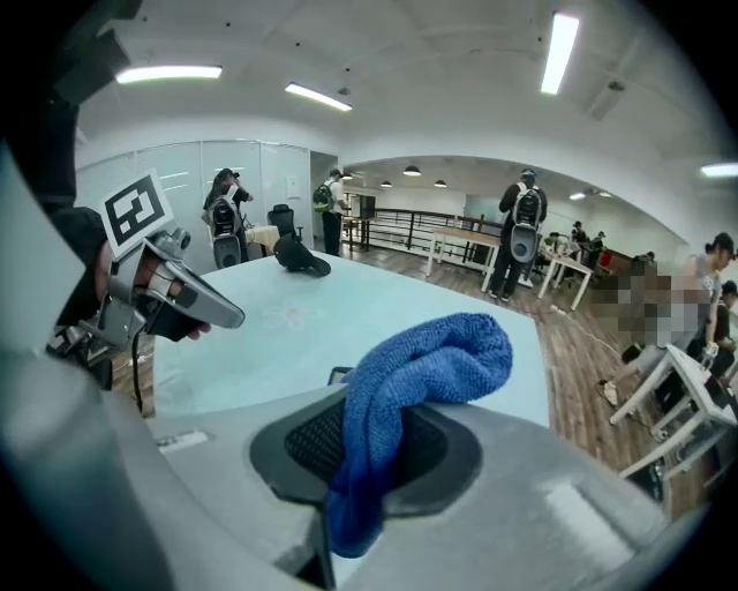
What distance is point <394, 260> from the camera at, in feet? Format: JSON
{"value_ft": 11.0}
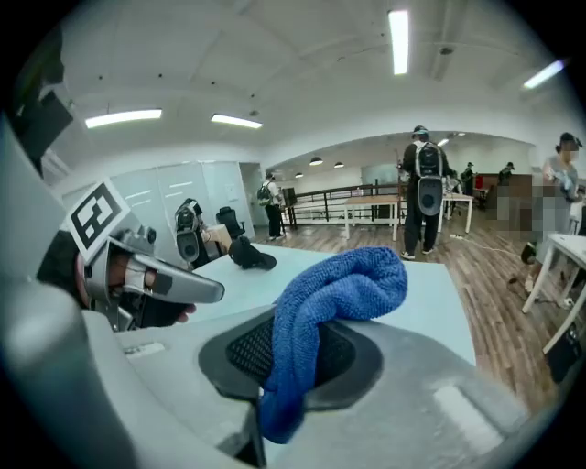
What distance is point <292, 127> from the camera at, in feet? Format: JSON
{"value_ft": 11.2}
